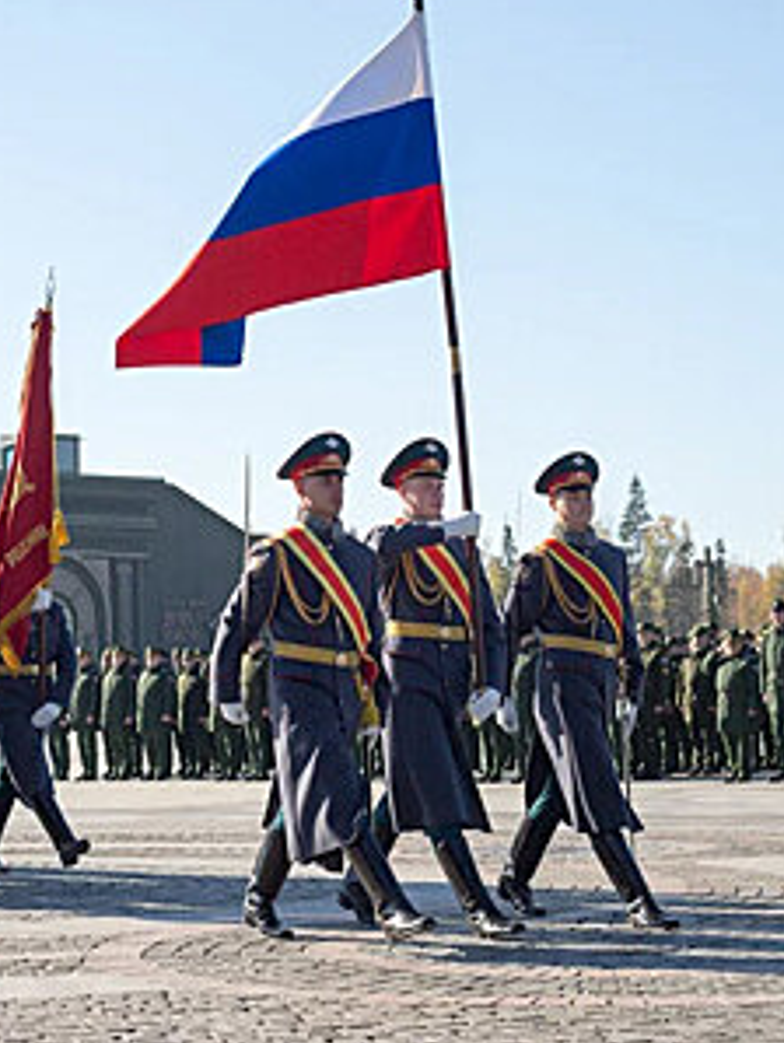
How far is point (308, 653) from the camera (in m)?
10.164
